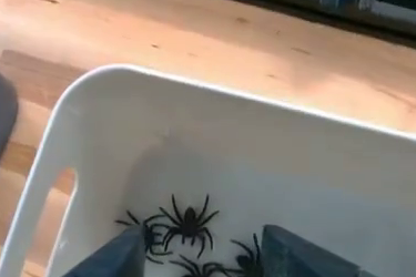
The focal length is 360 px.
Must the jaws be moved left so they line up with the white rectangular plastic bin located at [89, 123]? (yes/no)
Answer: Yes.
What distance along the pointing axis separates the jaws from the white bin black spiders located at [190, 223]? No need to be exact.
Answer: Approx. 8 cm.
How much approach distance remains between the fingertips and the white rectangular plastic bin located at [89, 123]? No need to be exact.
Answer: Approx. 5 cm.
